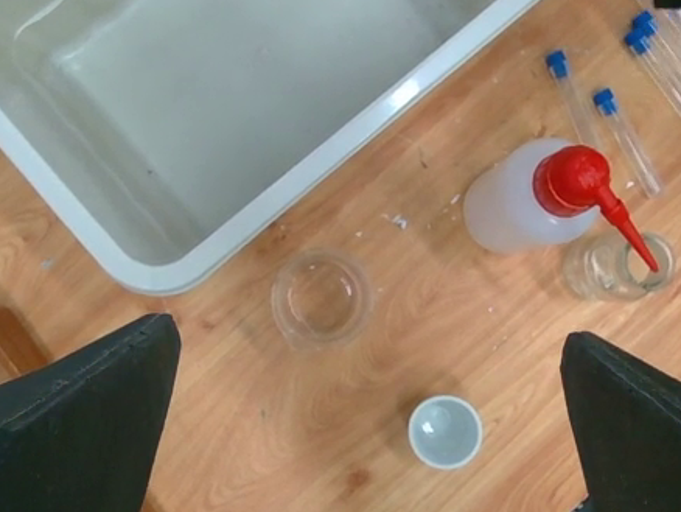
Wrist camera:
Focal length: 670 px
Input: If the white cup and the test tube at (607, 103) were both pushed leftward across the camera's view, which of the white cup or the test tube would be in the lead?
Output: the white cup
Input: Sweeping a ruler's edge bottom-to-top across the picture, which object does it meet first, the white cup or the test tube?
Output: the white cup
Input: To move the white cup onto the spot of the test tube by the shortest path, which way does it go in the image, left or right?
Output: right
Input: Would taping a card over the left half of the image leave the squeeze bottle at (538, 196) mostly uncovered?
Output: yes
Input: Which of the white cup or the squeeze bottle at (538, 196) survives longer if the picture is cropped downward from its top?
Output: the white cup
